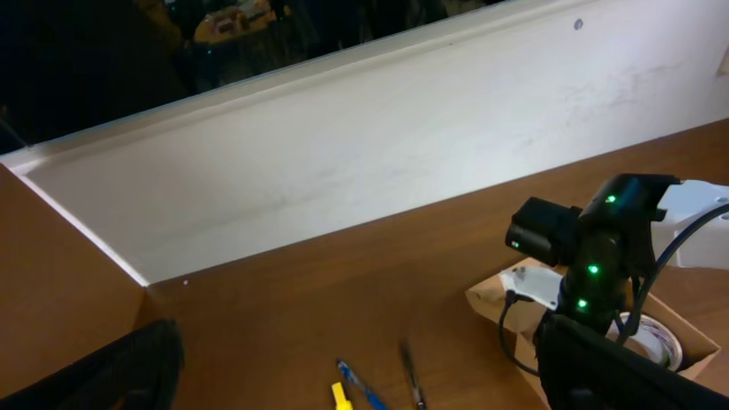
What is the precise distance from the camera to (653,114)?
2.732 ft

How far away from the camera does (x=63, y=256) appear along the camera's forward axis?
0.703 metres

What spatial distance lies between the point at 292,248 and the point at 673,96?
0.928 meters

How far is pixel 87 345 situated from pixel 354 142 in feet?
2.108

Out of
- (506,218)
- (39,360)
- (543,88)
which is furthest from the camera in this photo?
(506,218)

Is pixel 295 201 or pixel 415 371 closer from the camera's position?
pixel 415 371

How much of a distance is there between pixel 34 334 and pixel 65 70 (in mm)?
450

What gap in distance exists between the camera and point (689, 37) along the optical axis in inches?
28.46

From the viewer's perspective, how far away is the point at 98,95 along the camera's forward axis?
66.6 cm

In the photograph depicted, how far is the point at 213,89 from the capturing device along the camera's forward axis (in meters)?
0.691

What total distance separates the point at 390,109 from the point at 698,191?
506 millimetres

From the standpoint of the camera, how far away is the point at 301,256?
86.2 cm

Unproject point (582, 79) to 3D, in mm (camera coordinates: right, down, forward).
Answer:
(438, -256, 744)

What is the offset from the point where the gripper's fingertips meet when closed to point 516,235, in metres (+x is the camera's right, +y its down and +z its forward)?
(0.176, 0.001, 0.335)

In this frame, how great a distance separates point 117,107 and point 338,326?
0.584 meters

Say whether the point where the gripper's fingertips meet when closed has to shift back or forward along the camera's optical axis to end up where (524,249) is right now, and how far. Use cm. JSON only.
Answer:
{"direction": "forward", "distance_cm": 33.4}

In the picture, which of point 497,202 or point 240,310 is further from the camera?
point 497,202

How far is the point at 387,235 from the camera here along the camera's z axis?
0.848m

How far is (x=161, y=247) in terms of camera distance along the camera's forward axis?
840 millimetres

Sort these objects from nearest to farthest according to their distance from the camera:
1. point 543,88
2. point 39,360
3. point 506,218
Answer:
point 39,360 < point 543,88 < point 506,218

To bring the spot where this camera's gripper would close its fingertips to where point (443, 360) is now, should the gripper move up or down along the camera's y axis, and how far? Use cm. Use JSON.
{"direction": "down", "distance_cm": 22.5}

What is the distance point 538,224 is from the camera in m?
0.408

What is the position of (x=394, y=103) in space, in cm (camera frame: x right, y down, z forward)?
(5.4, -19.7, 71.1)

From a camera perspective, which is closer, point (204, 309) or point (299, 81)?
point (299, 81)

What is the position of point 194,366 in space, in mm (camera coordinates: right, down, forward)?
(-335, 313, 715)

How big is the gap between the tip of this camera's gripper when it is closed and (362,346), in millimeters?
612

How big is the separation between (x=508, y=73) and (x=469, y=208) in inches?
11.81
